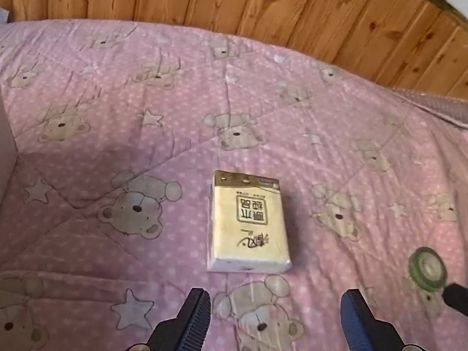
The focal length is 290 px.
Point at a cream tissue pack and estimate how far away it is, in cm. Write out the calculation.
Position in the image: (247, 224)
Edge pixels: (210, 220), (285, 225)
Size in the image = √((285 − 210)² + (225 − 220)²) = 75 px
True size ≈ 5.3 cm
Distance = focal length × true size / size in the image = 290 × 5.3 / 75 = 20.5 cm
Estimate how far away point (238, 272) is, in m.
0.204
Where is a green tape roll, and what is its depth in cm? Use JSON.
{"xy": [427, 269], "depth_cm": 26.6}
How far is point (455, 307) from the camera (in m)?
0.182
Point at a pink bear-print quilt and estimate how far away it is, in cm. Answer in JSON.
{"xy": [163, 133], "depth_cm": 25.0}
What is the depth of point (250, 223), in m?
0.200
